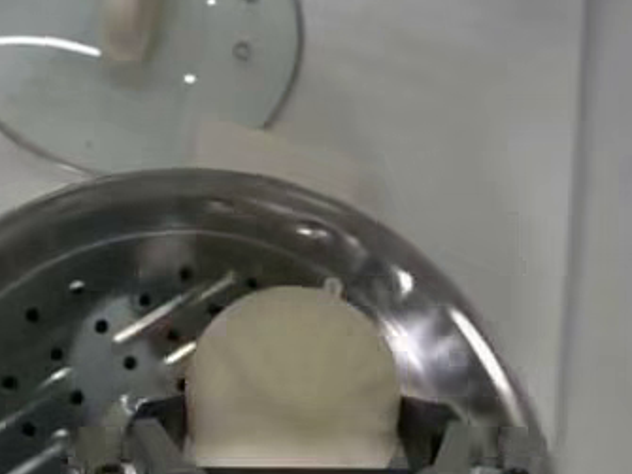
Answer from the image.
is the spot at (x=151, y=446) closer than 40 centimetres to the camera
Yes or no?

yes

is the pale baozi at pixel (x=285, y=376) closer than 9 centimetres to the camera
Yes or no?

no

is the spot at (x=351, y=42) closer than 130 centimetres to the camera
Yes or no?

yes

